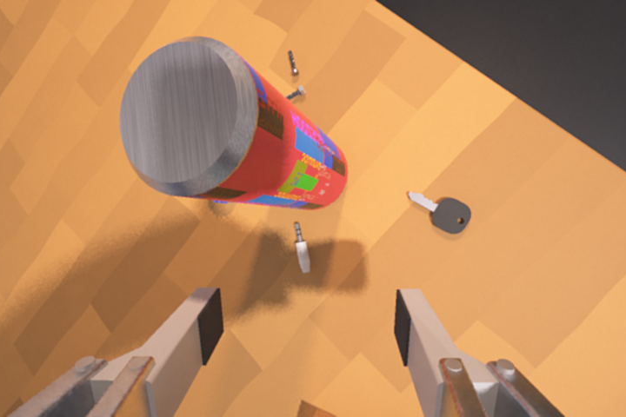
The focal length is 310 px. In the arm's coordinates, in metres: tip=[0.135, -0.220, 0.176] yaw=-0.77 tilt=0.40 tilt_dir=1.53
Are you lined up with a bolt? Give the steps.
Bolt: at (296, 93)
Spot straight below the gripper: (348, 278)
Offset right in the image ≈ -0.038 m
Offset up in the image ≈ 0.133 m
Image right, in the arm's axes = (cos(yaw), sin(yaw)) = (cos(-0.77), sin(-0.77)) = (0.718, -0.696)
Image up, in the arm's axes = (-sin(yaw), cos(yaw)) = (0.696, 0.718)
Move = offset right · image right + offset up · image up = -0.038 · (0.718, -0.696) + 0.133 · (0.696, 0.718) = (0.065, 0.122) m
Goal = tip + move = (0.135, -0.220) + (0.065, 0.122) = (0.200, -0.098) m
Length of the move = √(0.065² + 0.122²) = 0.138 m
Lined up (within 0.02 m)? 0.138 ≥ 0.02, so no
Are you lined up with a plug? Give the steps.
Plug: at (302, 250)
Spot straight below the gripper: (348, 278)
Offset right in the image ≈ -0.032 m
Offset up in the image ≈ 0.018 m
Image right, in the arm's axes = (cos(yaw), sin(yaw)) = (cos(-0.77), sin(-0.77)) = (0.718, -0.696)
Image up, in the arm's axes = (-sin(yaw), cos(yaw)) = (0.696, 0.718)
Move = offset right · image right + offset up · image up = -0.032 · (0.718, -0.696) + 0.018 · (0.696, 0.718) = (-0.010, 0.035) m
Goal = tip + move = (0.135, -0.220) + (-0.010, 0.035) = (0.125, -0.185) m
Length of the move = √((-0.010)² + 0.035²) = 0.036 m
Lined up (within 0.02 m)? 0.036 ≥ 0.02, so no
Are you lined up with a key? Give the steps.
Key: at (446, 213)
Spot straight below the gripper: (348, 278)
Offset right in the image ≈ 0.064 m
Offset up in the image ≈ 0.044 m
Image right, in the arm's axes = (cos(yaw), sin(yaw)) = (cos(-0.77), sin(-0.77)) = (0.718, -0.696)
Image up, in the arm's axes = (-sin(yaw), cos(yaw)) = (0.696, 0.718)
Move = offset right · image right + offset up · image up = 0.064 · (0.718, -0.696) + 0.044 · (0.696, 0.718) = (0.077, -0.013) m
Goal = tip + move = (0.135, -0.220) + (0.077, -0.013) = (0.212, -0.233) m
Length of the move = √(0.077² + (-0.013)²) = 0.078 m
Lined up (within 0.02 m)? 0.078 ≥ 0.02, so no
